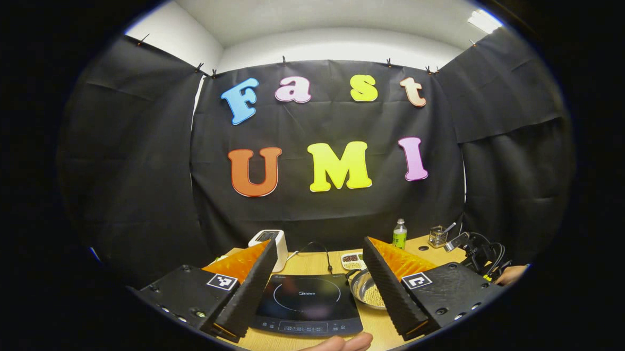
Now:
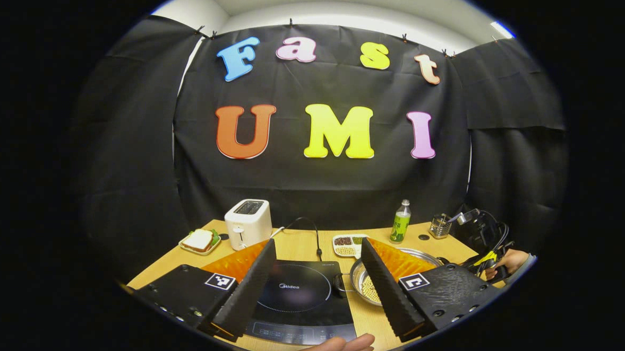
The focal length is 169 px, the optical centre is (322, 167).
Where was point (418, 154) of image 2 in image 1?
[412, 177]
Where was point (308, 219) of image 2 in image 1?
[319, 243]
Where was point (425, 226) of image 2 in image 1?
[424, 238]
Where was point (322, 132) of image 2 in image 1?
[324, 168]
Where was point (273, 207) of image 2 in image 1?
[288, 235]
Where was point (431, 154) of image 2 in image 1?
[424, 175]
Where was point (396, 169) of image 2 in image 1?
[393, 193]
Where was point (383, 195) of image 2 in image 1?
[384, 217]
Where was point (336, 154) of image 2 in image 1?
[338, 187]
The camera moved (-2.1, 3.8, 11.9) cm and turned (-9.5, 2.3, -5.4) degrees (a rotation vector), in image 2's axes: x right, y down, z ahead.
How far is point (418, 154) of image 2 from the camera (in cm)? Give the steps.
In image 1: (412, 177)
Lens distortion: too large to triangulate
Depth by eye ≈ 79.2 cm
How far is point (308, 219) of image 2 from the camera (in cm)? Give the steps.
In image 1: (319, 243)
Lens distortion: too large to triangulate
Depth by eye ≈ 78.3 cm
